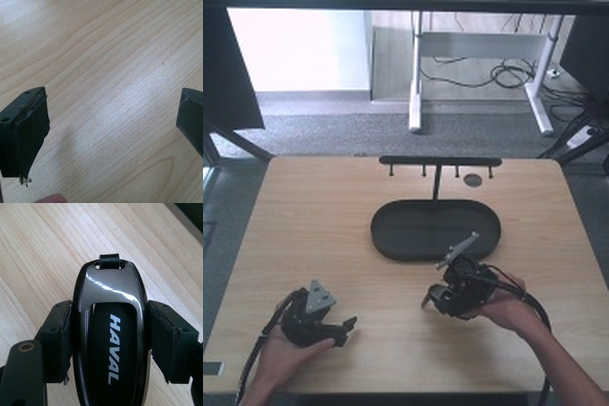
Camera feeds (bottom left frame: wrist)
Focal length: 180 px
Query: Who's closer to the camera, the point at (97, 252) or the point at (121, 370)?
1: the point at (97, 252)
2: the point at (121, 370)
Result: 2
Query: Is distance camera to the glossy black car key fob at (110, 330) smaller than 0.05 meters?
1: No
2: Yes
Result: 1
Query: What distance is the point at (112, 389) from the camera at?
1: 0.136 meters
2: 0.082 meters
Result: 2
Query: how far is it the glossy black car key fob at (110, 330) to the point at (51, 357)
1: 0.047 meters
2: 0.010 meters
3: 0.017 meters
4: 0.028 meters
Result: 4
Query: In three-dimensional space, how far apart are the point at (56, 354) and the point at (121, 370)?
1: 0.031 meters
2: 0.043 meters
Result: 1
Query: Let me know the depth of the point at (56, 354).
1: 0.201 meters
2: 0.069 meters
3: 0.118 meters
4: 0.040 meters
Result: 2
